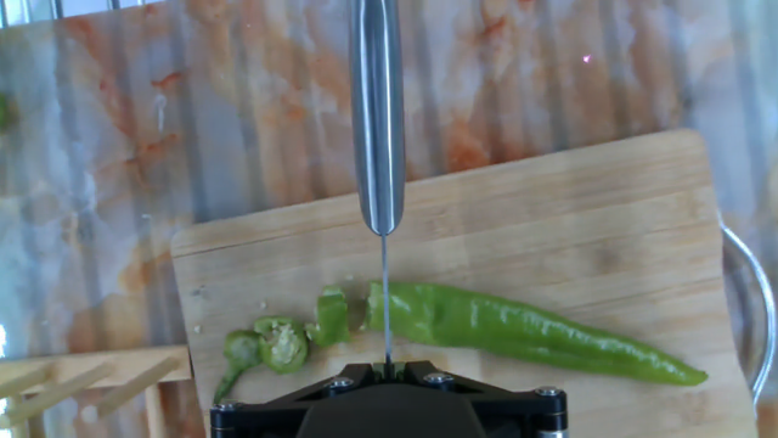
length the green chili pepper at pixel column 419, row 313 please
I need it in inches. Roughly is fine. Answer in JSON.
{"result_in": 7}
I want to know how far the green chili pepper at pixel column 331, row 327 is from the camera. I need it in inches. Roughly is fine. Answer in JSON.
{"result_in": 13}
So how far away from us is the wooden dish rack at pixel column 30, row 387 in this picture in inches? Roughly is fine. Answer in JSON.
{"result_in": 14}
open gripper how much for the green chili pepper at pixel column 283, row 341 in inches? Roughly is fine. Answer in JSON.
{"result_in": 1}
